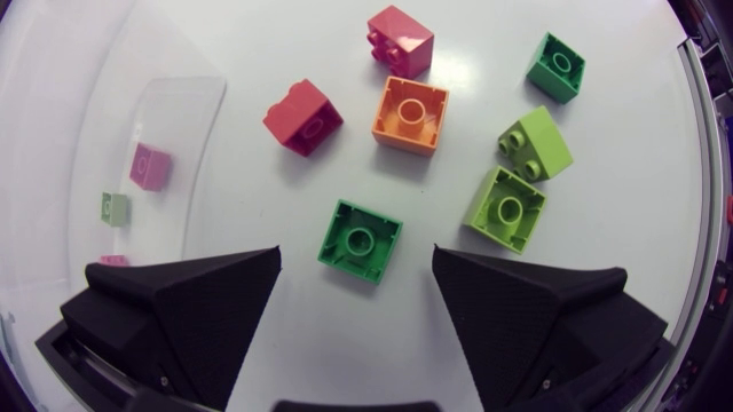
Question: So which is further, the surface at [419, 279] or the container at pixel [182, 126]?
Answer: the container at pixel [182, 126]

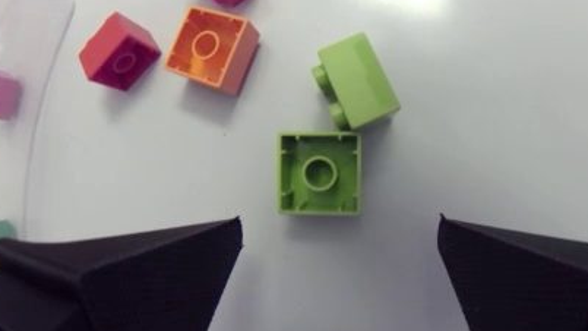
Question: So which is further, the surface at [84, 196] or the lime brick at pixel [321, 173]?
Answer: the surface at [84, 196]

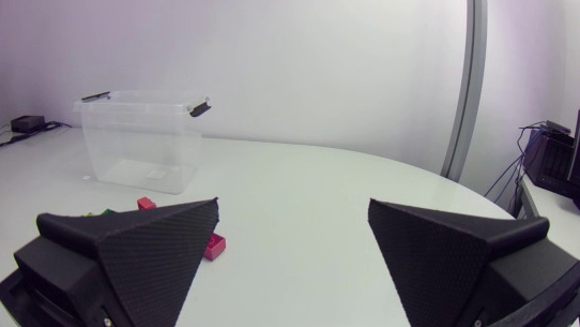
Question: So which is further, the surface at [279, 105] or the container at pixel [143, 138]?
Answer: the surface at [279, 105]

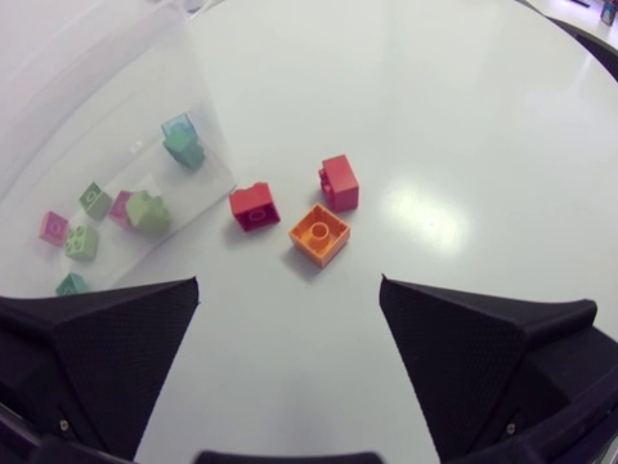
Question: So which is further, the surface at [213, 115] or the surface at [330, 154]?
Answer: the surface at [330, 154]

